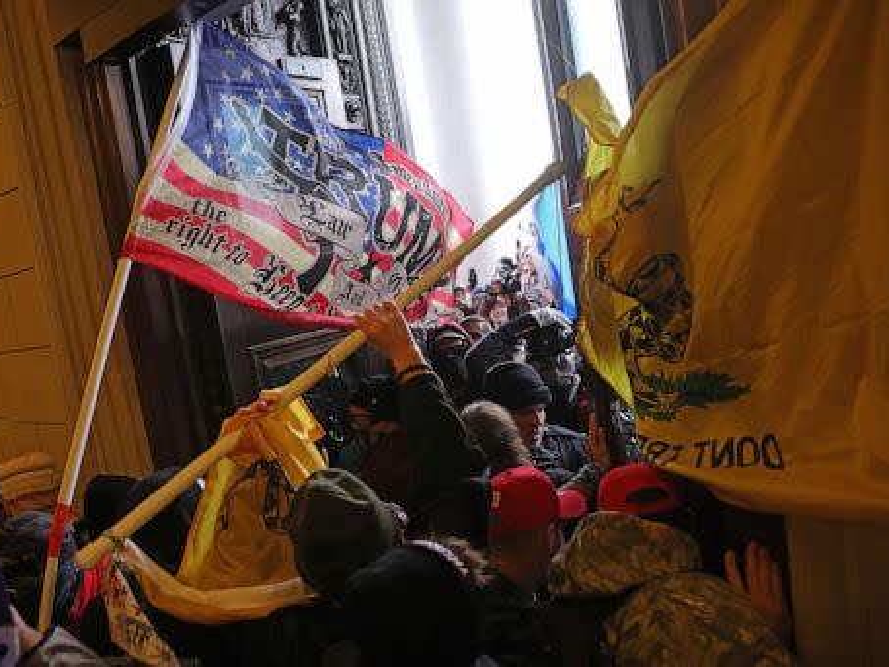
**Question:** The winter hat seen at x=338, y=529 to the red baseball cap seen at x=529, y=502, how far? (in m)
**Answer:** 0.598

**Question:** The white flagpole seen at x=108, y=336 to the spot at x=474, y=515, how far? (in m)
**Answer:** 1.109

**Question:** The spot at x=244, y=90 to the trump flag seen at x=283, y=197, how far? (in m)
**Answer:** 0.381

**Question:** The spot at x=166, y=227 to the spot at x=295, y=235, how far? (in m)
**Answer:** 0.437

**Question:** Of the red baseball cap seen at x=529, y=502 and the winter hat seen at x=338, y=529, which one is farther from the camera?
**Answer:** red baseball cap

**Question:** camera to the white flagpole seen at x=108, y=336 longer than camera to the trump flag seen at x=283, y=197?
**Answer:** Nope

